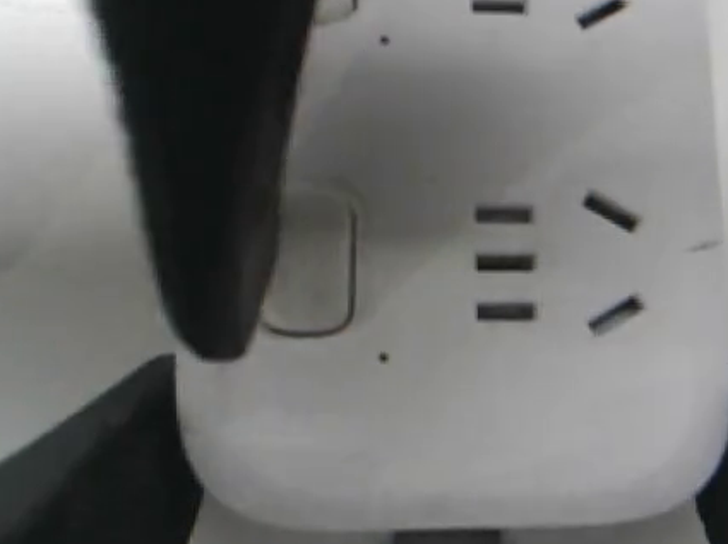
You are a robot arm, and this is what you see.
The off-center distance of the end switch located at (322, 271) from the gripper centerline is 1.7 cm left.
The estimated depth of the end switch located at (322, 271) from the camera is 10.1 cm.
